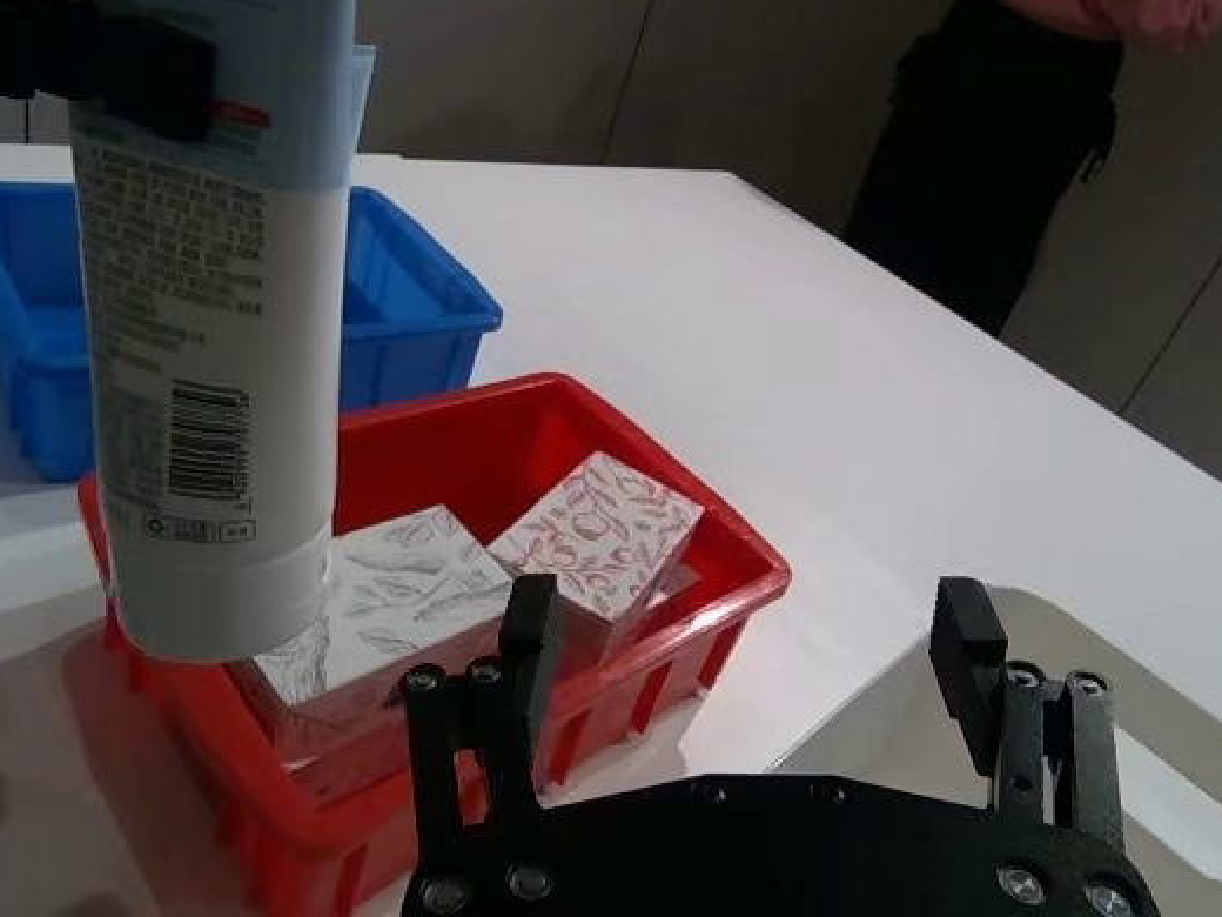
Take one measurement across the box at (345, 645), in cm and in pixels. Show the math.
Physical span ≈ 9.7 cm
Edge pixels: (254, 711), (481, 548)
Span in pixels = √((481 − 254)² + (711 − 548)²) = 279 px
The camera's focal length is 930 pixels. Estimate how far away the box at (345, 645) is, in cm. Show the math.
Distance from the camera = focal length × physical span ÷ span in pixels = 930 × 9.7 ÷ 279 = 32.3 cm
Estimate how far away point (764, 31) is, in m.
1.867
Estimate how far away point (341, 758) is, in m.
0.310
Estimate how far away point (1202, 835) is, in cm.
47.3
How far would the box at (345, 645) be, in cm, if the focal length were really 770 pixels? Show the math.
Distance from the camera = focal length × physical span ÷ span in pixels = 770 × 9.7 ÷ 279 = 26.8 cm
